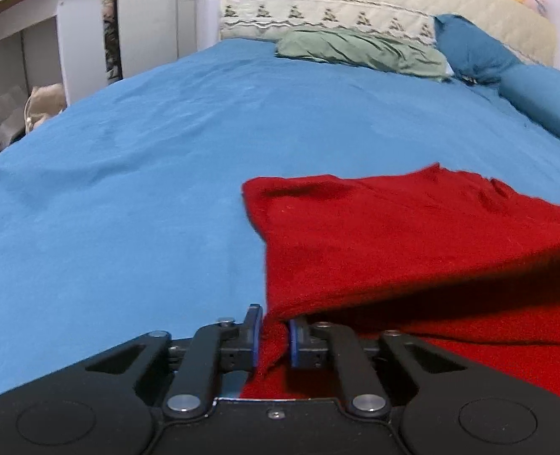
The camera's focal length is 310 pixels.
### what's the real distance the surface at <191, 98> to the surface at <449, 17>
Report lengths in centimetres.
That's roughly 134.6 cm.

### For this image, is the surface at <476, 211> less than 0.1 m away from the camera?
no

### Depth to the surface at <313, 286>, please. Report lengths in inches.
About 6.0 in from the camera.

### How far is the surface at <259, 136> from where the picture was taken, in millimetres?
Maybe 345 mm.

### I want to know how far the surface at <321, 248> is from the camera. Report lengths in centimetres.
17.5 cm, roughly.

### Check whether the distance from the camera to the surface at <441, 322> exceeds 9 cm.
yes

